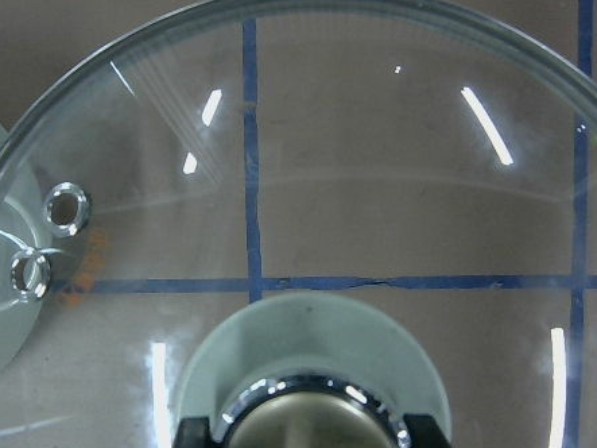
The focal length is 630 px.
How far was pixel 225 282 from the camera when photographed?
0.452 m

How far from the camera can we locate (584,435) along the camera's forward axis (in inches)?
18.20

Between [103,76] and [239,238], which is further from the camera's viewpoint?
[239,238]

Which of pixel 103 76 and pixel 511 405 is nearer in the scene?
pixel 103 76

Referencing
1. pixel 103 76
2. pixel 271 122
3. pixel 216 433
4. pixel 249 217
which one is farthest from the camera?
pixel 249 217

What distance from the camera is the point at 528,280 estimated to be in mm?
464

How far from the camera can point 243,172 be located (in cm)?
42.2

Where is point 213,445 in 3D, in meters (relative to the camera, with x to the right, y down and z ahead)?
(-0.019, 0.051, 0.143)

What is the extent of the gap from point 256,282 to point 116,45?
11.34 inches

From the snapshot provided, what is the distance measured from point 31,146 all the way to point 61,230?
0.034 metres

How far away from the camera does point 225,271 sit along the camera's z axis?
1.481 feet

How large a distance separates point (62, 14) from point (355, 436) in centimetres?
40.7

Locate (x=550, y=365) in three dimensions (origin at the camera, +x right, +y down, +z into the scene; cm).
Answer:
(18.3, 10.3, 46.9)

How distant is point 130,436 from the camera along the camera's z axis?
0.411 metres

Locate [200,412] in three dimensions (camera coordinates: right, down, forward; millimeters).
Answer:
(-24, 47, 154)

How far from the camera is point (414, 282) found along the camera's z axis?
0.462 m

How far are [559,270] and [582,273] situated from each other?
0.016m

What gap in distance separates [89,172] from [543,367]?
37.7 cm

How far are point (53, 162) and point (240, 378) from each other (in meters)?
0.100

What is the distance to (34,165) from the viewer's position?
0.196m

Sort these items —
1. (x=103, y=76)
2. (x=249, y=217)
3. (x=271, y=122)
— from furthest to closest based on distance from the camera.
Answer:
(x=249, y=217) → (x=271, y=122) → (x=103, y=76)

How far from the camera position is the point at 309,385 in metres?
0.140

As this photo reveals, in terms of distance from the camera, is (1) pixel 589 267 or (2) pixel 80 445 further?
(1) pixel 589 267
